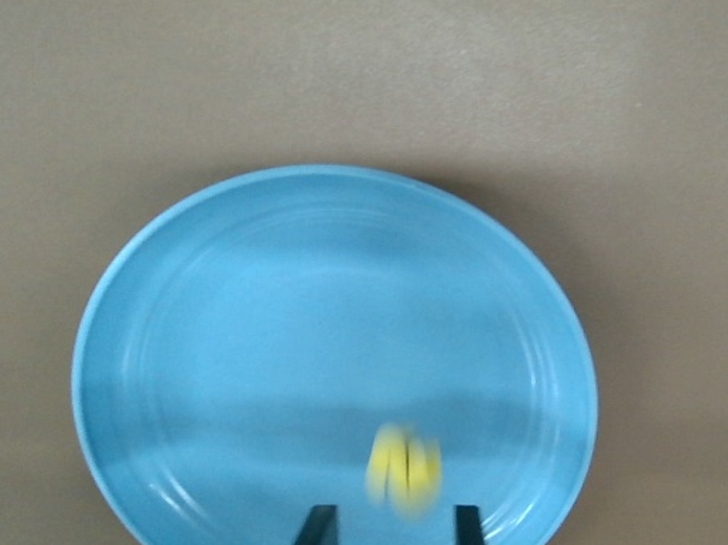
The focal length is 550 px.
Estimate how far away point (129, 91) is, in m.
0.191
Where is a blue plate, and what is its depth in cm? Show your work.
Pixel: (303, 308)
Endpoints: (81, 323), (588, 460)
Size in pixels = sqrt((588 - 81)^2 + (460 - 323)^2) = 525 px
Real size ≈ 19.4 cm
Distance = focal length * real size / size in pixels = 550 * 19.4 / 525 = 20.3 cm
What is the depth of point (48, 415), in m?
0.233
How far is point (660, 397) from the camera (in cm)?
23.5
